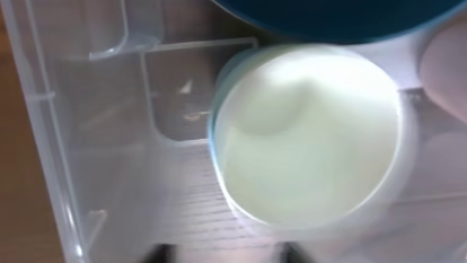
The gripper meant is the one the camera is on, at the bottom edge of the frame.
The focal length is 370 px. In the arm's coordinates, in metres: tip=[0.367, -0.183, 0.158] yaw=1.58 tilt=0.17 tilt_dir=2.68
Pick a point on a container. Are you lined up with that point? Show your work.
Container: pixel (100, 29)
Where the gripper would land: (197, 109)
Offset right in the image: about -0.061 m
Offset up in the image: about 0.053 m
Image right, in the arm's axes = (cos(yaw), sin(yaw)) = (cos(1.58), sin(1.58)) = (-0.009, 1.000)
Image up, in the arm's axes = (-sin(yaw), cos(yaw)) = (-1.000, -0.009)
Move = offset right * image right + offset up * image up = -0.061 * (-0.009, 1.000) + 0.053 * (-1.000, -0.009) = (-0.052, -0.061) m
New position = tip + move = (0.367, -0.183) + (-0.052, -0.061) = (0.315, -0.244) m
Length of the move = sqrt((-0.052)^2 + (-0.061)^2) = 0.080 m
Lined up (within 0.02 m)? 0.080 >= 0.02, so no
